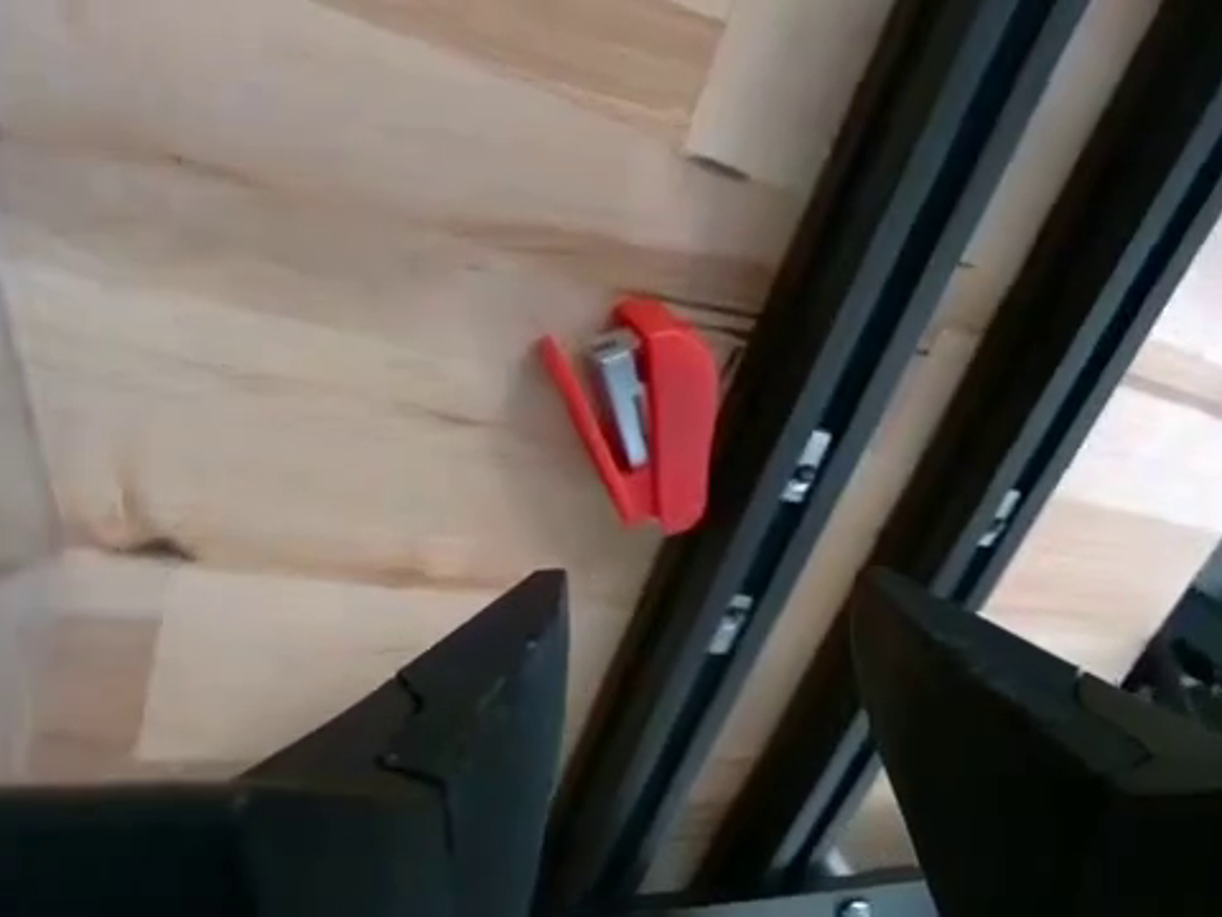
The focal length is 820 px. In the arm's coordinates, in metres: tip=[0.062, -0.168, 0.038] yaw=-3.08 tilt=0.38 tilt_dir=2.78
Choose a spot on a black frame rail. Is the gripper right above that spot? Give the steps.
Black frame rail: at (836, 485)
Where the gripper would land: (630, 462)
Offset right in the picture ≈ 0.038 m
Offset up in the picture ≈ -0.009 m
Picture right, in the arm's axes = (cos(yaw), sin(yaw)) = (cos(-3.08), sin(-3.08)) = (-0.998, -0.062)
Picture up, in the arm's axes = (-sin(yaw), cos(yaw)) = (0.062, -0.998)
Move = offset right * picture right + offset up * picture up = 0.038 * (-0.998, -0.062) + (-0.009) * (0.062, -0.998) = (-0.038, 0.007) m
New position = tip + move = (0.062, -0.168) + (-0.038, 0.007) = (0.024, -0.161) m
Distance to move = sqrt((-0.038)^2 + 0.007^2) = 0.039 m
Lined up (within 0.02 m)? 0.039 >= 0.02, so no
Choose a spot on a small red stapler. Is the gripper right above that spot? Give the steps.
Small red stapler: at (642, 419)
Where the gripper would land: (630, 462)
Offset right in the picture ≈ 0.002 m
Offset up in the picture ≈ 0.008 m
Picture right, in the arm's axes = (cos(yaw), sin(yaw)) = (cos(-3.08), sin(-3.08)) = (-0.998, -0.062)
Picture up, in the arm's axes = (-sin(yaw), cos(yaw)) = (0.062, -0.998)
Move = offset right * picture right + offset up * picture up = 0.002 * (-0.998, -0.062) + 0.008 * (0.062, -0.998) = (-0.002, -0.008) m
New position = tip + move = (0.062, -0.168) + (-0.002, -0.008) = (0.060, -0.176) m
Distance to move = sqrt((-0.002)^2 + (-0.008)^2) = 0.008 m
Lined up (within 0.02 m)? 0.008 < 0.02, so yes
